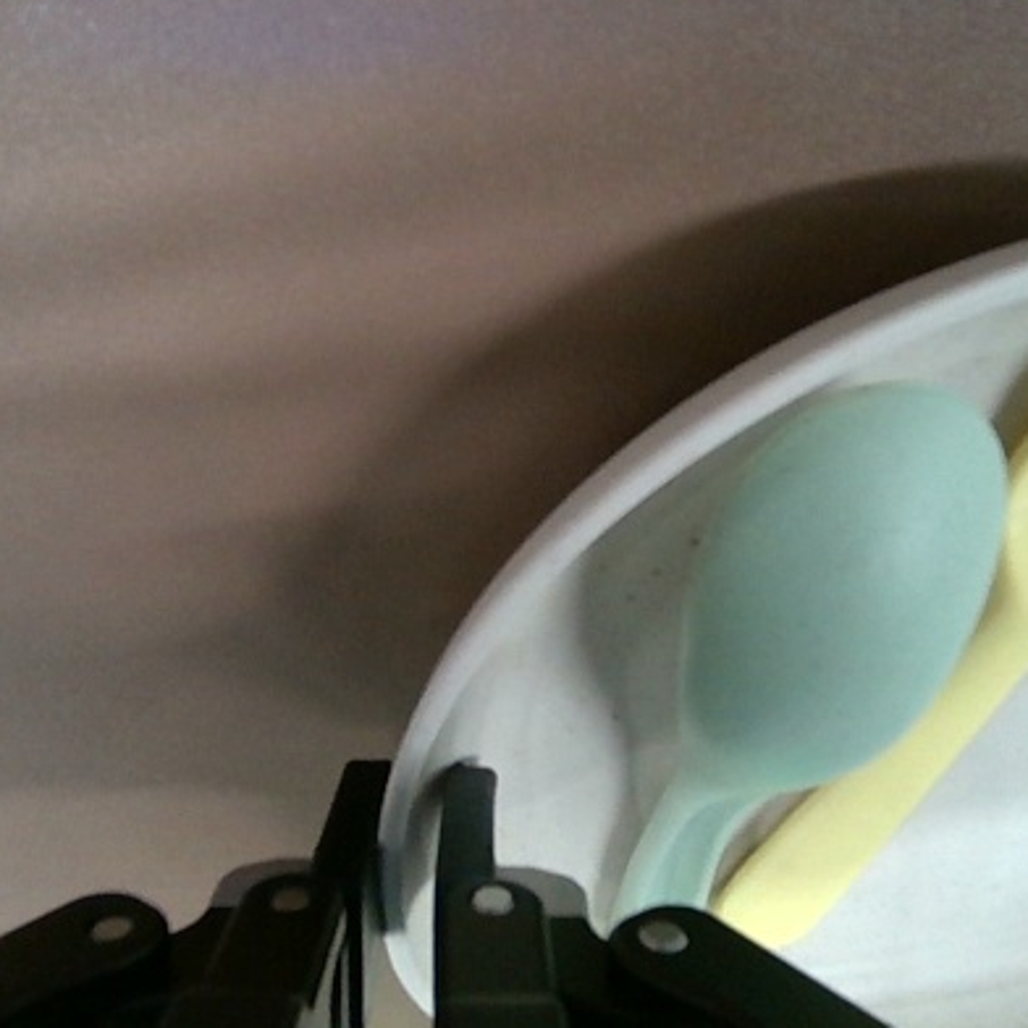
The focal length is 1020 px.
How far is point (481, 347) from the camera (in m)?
0.122
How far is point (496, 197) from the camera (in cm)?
11.0
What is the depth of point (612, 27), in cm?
10.0
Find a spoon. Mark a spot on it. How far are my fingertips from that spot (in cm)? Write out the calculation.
Where the fingertips would meet: at (416, 862), depth ~ 16.4 cm
Spoon: at (848, 557), depth ~ 12.0 cm
Ahead = object depth - fingertip depth = 12.0 - 16.4 = -4.4 cm
Right of the fingertips ~ 5.4 cm
Down from the fingertips ~ -5.3 cm
Distance = sqrt(ahead**2 + right**2 + down**2) = sqrt((-4.4)**2 + 5.4**2 + (-5.3)**2) = 8.8 cm
